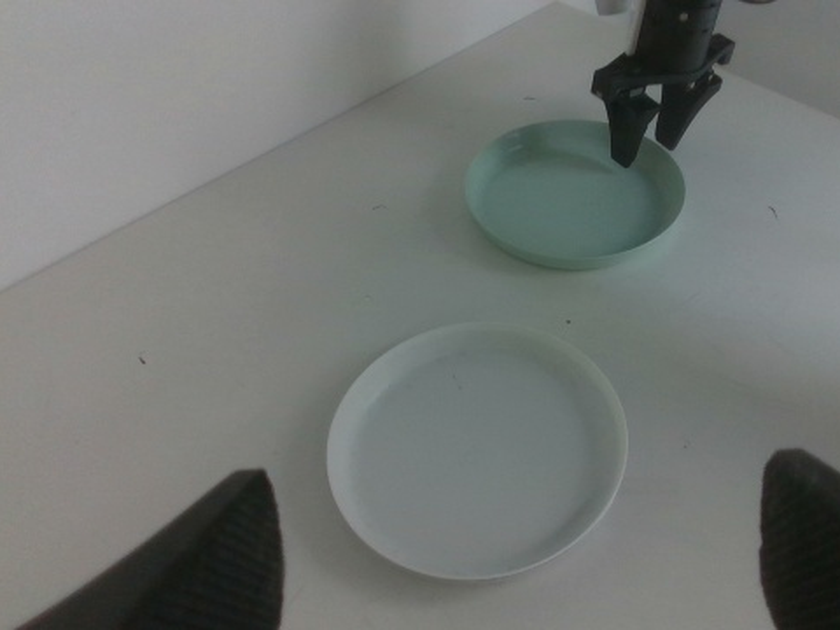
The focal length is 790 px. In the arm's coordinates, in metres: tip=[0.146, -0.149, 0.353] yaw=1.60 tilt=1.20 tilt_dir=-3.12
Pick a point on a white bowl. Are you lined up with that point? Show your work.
White bowl: at (473, 450)
Where the gripper would land if lowered vertically: below the image
Error right in the image: about -0.028 m
Error up in the image: about 0.249 m
Image right, in the arm's axes = (cos(yaw), sin(yaw)) = (cos(1.60), sin(1.60)) = (-0.029, 1.000)
Image up, in the arm's axes = (-sin(yaw), cos(yaw)) = (-1.000, -0.029)
Move = error right * image right + error up * image up = -0.028 * (-0.029, 1.000) + 0.249 * (-1.000, -0.029) = (-0.248, -0.035) m
Goal = tip + move = (0.146, -0.149) + (-0.248, -0.035) = (-0.102, -0.184) m
Length of the move = sqrt((-0.248)^2 + (-0.035)^2) = 0.250 m
Lined up (within 0.02 m)? 0.250 >= 0.02, so no
